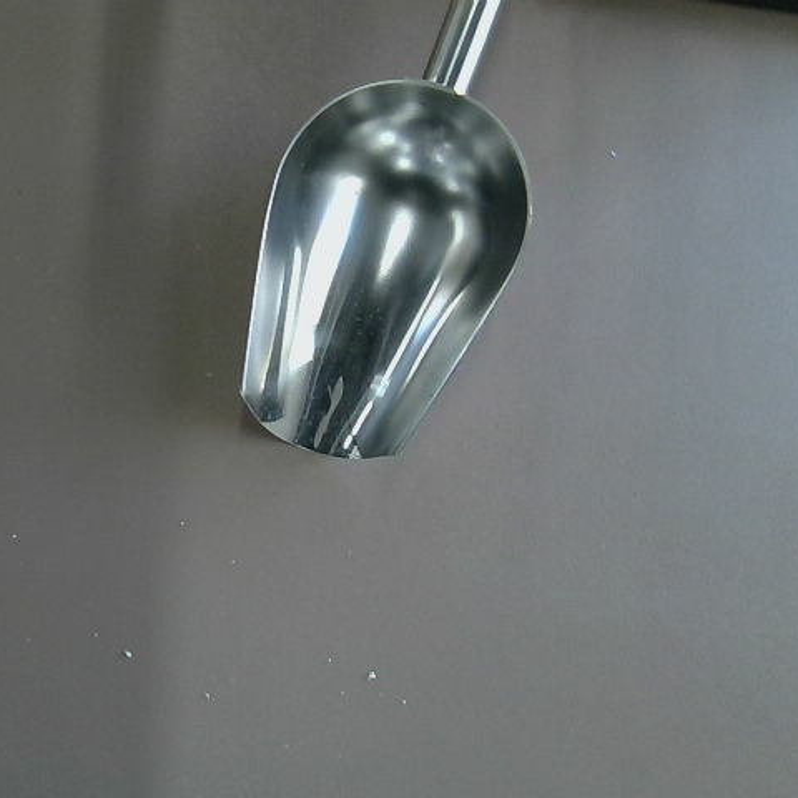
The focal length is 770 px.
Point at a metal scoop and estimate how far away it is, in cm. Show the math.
Position in the image: (384, 318)
Edges: (273, 188), (518, 257)
Apparent size = √((518 − 273)² + (257 − 188)²) = 255 px
True size ≈ 9.8 cm
Depth = focal length × true size ÷ apparent size = 770 × 9.8 ÷ 255 = 29.6 cm
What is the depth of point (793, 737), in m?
0.34
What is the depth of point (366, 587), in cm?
32.9
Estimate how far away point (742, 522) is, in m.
0.34
